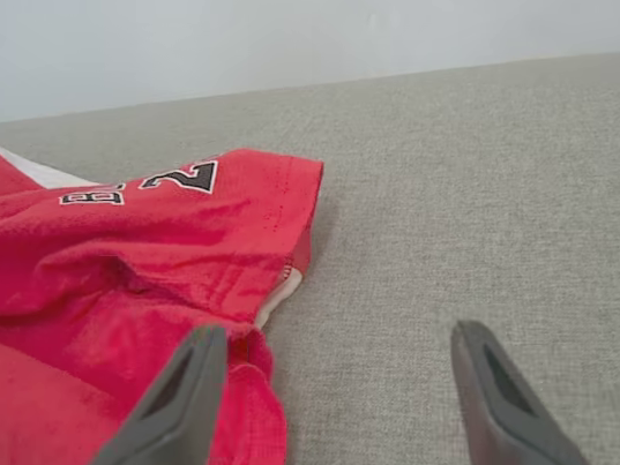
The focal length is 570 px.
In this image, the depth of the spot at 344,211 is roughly 27 centimeters.
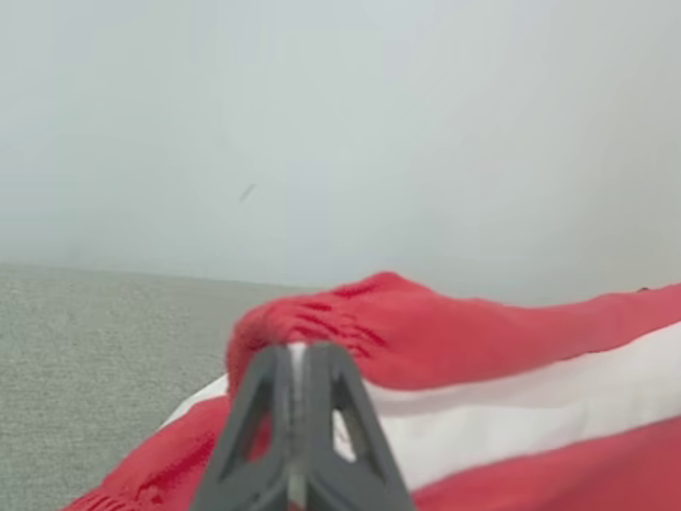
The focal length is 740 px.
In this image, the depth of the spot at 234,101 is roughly 56 centimeters.
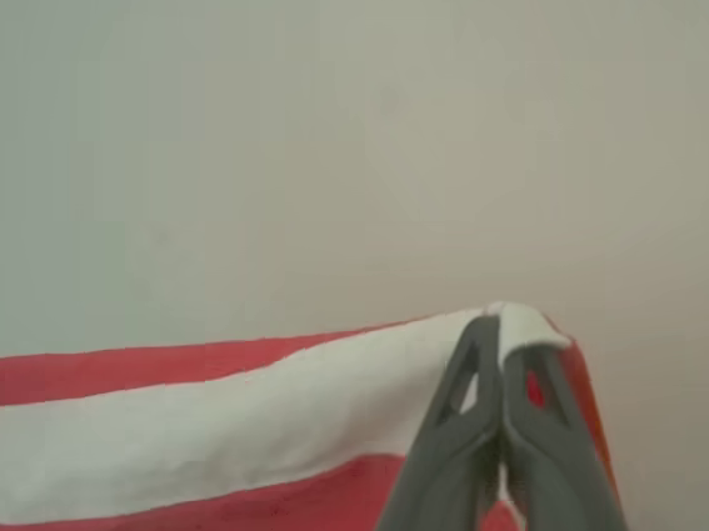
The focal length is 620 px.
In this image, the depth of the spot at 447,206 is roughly 34 centimeters.
